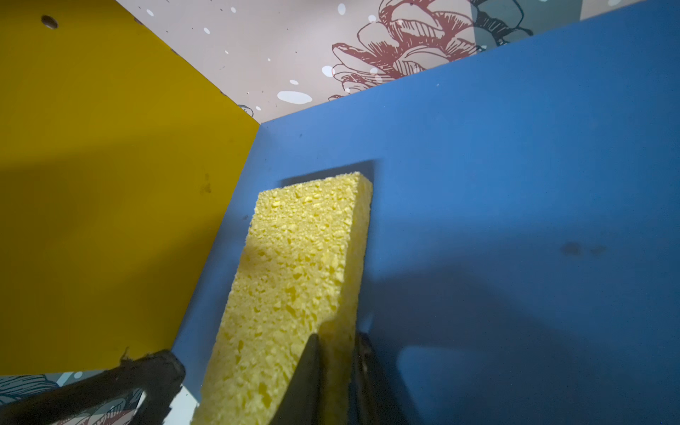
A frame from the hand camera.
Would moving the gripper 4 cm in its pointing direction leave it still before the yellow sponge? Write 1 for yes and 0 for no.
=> 0
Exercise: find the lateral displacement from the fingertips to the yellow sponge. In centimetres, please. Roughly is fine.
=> 2 to the left
